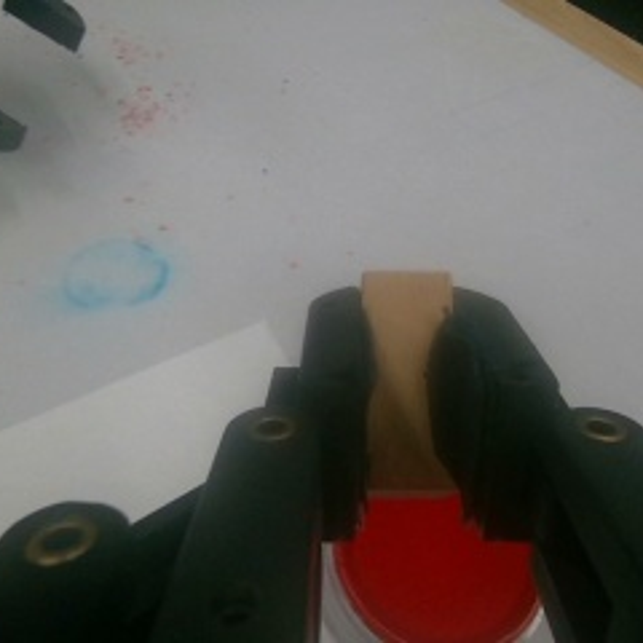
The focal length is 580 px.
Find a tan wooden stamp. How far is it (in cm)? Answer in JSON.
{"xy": [405, 363], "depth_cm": 9.8}
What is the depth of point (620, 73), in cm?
43.7
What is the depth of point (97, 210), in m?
0.305
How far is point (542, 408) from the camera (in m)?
0.076
